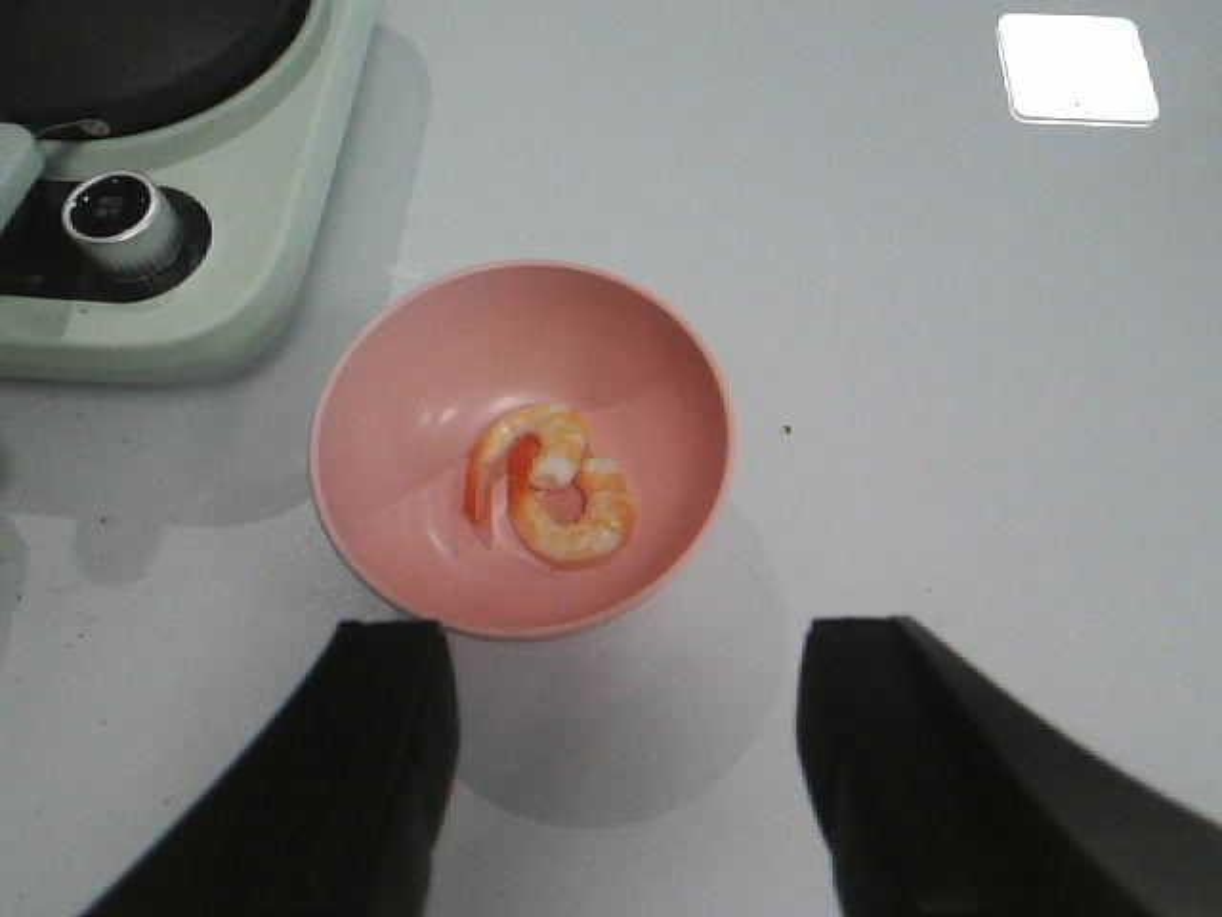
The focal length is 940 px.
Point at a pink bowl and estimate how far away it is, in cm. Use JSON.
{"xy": [493, 339], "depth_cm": 34.2}
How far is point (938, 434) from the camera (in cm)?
36.3
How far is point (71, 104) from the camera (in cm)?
34.6
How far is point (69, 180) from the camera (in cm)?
34.9
